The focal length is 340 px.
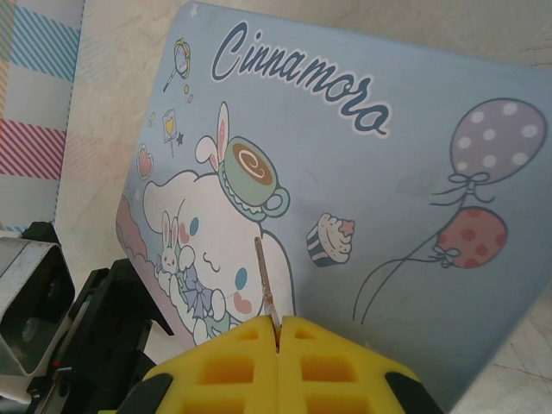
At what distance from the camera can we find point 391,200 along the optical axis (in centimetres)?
8.5

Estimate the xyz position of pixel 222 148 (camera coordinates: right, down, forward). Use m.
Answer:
(-0.019, -0.022, 0.126)

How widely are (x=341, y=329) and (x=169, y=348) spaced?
23.3 centimetres

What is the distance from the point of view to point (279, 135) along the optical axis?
0.108m

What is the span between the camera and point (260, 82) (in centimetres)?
11.5

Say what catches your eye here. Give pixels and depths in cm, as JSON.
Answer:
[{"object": "thin key", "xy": [265, 279], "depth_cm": 10.7}]

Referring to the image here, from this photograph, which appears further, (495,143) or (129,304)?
(129,304)

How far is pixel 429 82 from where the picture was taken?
8.0 cm

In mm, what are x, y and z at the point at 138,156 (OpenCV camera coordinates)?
(-68, -26, 172)

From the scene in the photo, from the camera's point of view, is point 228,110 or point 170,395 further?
point 228,110

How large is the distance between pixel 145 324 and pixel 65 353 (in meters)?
0.061

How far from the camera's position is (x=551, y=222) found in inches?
2.56

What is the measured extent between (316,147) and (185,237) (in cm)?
7.0

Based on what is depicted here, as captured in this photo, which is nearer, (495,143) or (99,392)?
(495,143)

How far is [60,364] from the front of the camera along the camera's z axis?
0.517 feet

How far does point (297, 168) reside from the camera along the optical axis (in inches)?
4.04

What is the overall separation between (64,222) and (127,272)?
393mm

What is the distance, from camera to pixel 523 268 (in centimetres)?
6.7
